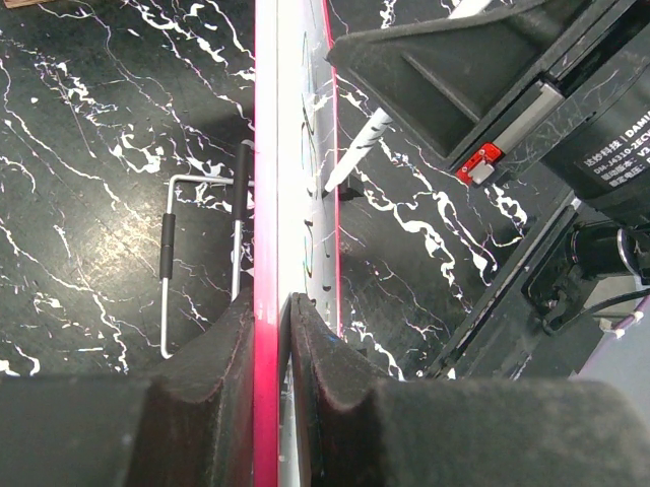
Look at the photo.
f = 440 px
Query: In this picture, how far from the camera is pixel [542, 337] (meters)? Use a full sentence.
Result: The scene depth at pixel [542, 337] is 0.496 m.
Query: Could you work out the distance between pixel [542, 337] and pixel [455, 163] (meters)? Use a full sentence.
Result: Measured point to point, pixel [542, 337] and pixel [455, 163] are 0.371 m apart.
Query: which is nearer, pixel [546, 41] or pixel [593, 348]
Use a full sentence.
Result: Comparing pixel [546, 41] with pixel [593, 348], the nearer to the camera is pixel [546, 41].
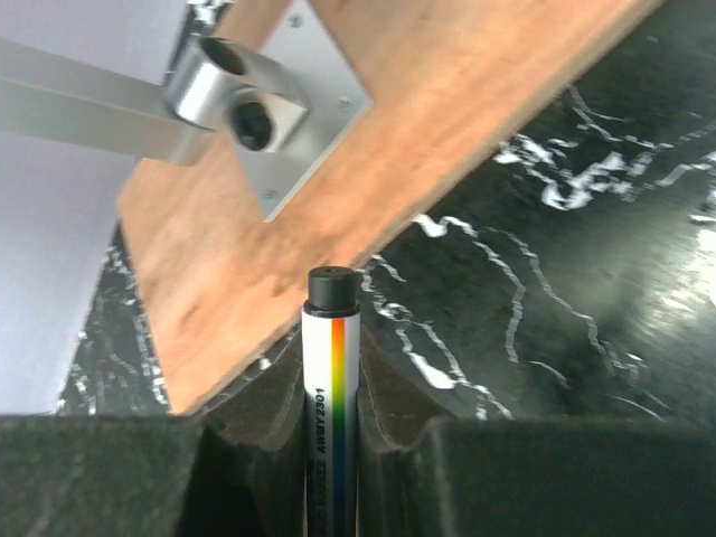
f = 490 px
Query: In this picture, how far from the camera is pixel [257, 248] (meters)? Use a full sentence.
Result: The scene depth at pixel [257, 248] is 0.308 m.
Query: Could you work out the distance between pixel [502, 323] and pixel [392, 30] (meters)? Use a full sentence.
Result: Measured point to point, pixel [502, 323] and pixel [392, 30] are 0.154 m apart.
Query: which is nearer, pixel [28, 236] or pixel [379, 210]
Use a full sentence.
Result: Comparing pixel [28, 236] with pixel [379, 210], the nearer to the camera is pixel [379, 210].
